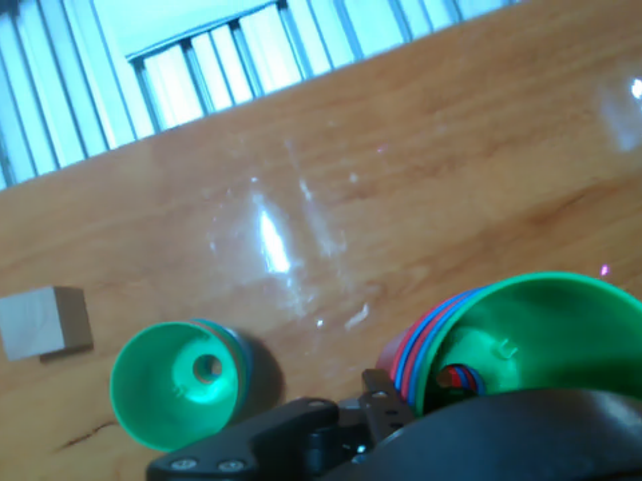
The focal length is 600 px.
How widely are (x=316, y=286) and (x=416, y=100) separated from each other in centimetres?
17.6

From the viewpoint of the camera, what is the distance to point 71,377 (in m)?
0.495

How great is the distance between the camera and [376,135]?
20.01 inches

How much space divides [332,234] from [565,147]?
201 millimetres

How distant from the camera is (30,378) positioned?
19.55 inches

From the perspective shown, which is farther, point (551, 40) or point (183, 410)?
point (551, 40)

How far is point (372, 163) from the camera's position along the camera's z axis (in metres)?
0.506

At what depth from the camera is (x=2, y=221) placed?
1.676 ft

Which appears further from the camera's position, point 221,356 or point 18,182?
point 18,182

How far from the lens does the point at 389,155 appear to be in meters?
0.506

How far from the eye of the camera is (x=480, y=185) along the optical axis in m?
0.501

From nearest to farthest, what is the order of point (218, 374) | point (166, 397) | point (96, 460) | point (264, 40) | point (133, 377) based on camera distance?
point (133, 377), point (166, 397), point (218, 374), point (96, 460), point (264, 40)

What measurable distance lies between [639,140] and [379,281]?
238 mm

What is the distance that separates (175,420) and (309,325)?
5.30 inches

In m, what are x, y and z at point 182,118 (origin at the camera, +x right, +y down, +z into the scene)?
(-0.119, -0.106, 0.518)

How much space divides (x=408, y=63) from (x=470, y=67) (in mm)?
51

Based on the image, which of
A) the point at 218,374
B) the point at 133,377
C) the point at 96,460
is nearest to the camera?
the point at 133,377

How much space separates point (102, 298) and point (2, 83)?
8.43 inches

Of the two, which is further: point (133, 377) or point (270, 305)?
point (270, 305)

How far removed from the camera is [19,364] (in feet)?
1.634

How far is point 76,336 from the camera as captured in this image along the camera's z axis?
472mm

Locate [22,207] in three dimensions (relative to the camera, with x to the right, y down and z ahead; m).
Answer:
(-0.257, -0.028, 0.511)

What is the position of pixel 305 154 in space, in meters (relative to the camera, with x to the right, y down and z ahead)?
(-0.013, -0.073, 0.509)
